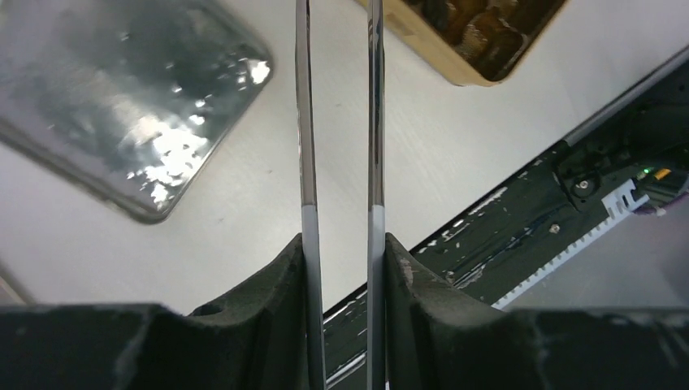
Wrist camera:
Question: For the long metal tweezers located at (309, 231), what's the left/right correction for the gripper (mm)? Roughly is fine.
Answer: left by 13 mm

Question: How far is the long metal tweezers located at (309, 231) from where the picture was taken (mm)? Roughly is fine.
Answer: 127 mm

